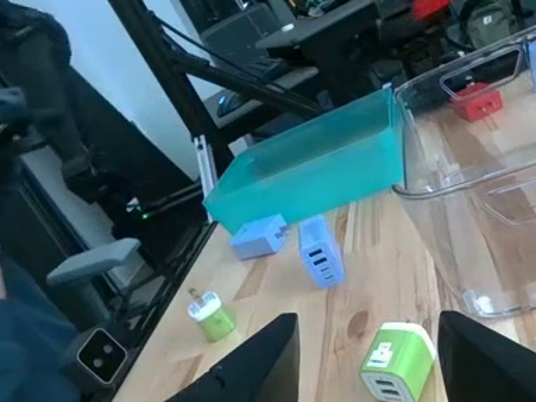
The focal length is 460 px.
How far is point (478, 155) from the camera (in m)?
0.49
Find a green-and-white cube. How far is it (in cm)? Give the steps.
Location: (401, 355)
Edge pixels: (382, 400), (414, 324)
Span in the image = √((414 − 382)² + (400 − 324)²) = 82 px
Physical span ≈ 5.0 cm
Depth = focal length × physical span ÷ span in the image = 460 × 5.0 ÷ 82 = 28.0 cm
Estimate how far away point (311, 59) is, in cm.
116.6
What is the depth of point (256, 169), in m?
0.72
